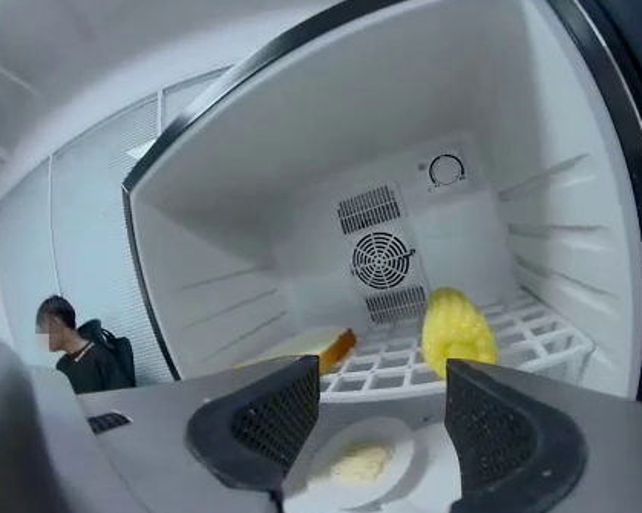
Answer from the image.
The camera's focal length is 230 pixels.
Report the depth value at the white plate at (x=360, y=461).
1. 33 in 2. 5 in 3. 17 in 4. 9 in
4
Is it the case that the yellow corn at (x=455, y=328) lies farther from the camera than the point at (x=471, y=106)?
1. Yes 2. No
2
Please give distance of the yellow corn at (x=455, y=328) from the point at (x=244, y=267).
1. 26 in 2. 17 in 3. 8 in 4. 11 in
4
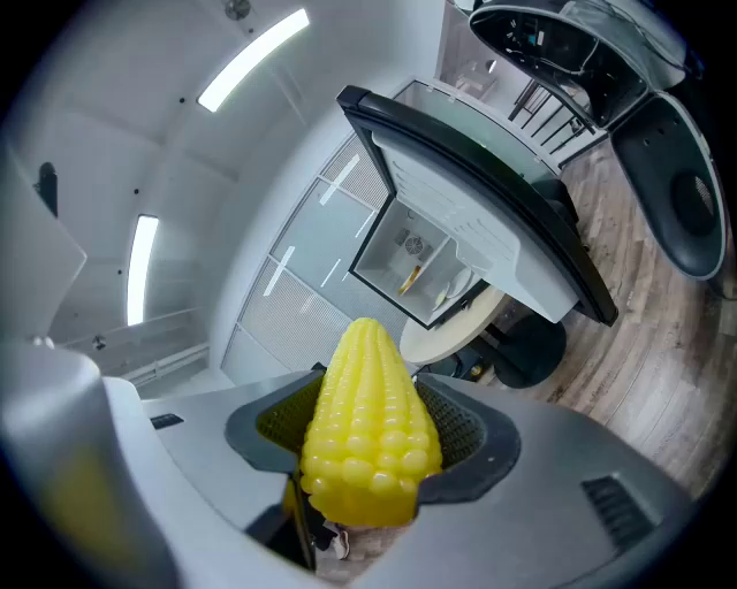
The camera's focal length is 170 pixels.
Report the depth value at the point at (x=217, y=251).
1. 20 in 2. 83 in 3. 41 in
2
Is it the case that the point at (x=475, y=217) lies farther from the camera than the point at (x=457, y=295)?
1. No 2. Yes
1
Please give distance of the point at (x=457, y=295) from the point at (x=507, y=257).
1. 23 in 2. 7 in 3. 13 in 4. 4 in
3
